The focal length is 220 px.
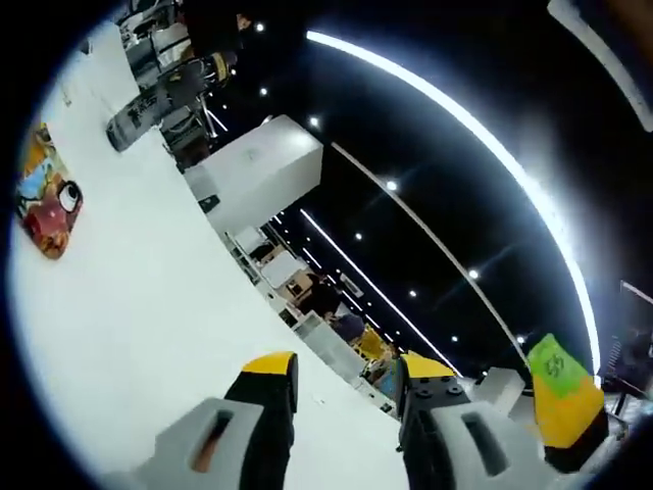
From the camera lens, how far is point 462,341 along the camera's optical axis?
155.57 inches

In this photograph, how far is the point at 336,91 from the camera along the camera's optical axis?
2.410m

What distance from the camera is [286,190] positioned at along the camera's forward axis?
3071 millimetres

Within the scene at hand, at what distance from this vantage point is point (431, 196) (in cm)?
264.6

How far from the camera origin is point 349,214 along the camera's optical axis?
13.893ft

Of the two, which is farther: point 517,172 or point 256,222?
point 256,222

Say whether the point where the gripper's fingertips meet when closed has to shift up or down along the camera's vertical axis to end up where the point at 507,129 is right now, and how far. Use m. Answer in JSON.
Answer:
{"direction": "up", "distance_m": 1.169}

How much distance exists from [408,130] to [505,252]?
77.77 inches

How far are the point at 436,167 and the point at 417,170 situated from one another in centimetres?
28.2

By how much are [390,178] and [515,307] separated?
9.278 feet

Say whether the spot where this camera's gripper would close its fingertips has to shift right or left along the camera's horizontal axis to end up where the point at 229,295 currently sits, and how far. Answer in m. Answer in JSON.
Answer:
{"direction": "left", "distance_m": 0.252}

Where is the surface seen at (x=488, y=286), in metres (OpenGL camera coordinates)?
(2.246, -0.550, -2.750)

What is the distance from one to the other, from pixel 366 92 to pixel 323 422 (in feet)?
9.725

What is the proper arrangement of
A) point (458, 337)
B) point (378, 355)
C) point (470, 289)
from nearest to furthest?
point (378, 355) < point (470, 289) < point (458, 337)

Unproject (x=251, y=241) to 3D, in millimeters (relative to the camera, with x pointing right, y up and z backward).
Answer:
(-1085, 110, -2394)

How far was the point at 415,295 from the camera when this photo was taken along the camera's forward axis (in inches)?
167.48

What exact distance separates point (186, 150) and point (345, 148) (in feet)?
22.850

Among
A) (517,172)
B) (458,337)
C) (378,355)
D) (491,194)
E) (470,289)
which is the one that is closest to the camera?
(517,172)

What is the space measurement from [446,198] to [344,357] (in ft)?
7.323

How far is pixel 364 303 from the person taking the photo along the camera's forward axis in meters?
5.794

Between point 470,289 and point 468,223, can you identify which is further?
point 470,289

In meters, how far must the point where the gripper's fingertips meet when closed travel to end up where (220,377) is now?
0.153

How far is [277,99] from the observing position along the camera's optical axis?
10.407ft

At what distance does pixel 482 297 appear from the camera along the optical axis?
2.567m

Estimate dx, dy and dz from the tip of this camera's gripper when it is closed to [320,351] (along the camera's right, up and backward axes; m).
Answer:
(-0.149, -0.642, -1.234)

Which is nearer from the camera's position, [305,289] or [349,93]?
[349,93]

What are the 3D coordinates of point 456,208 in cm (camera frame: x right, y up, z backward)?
(146.3, 54.0, -246.4)
